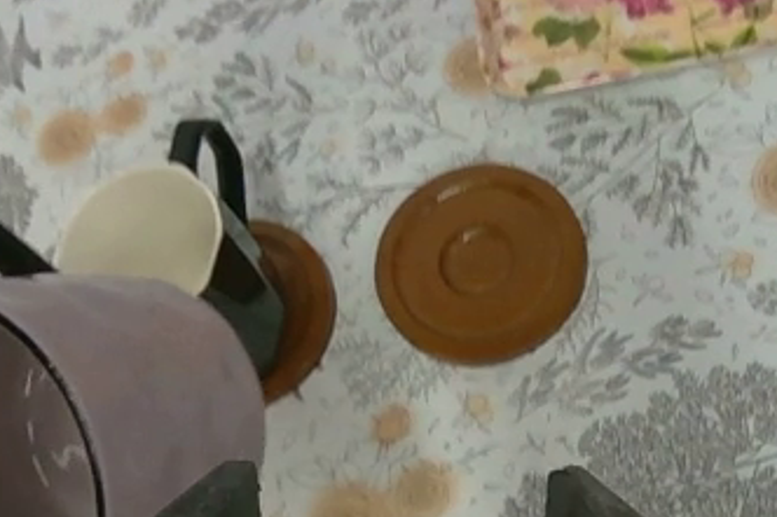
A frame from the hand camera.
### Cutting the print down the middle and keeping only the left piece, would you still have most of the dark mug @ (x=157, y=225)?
Yes

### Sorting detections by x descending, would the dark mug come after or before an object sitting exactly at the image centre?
After

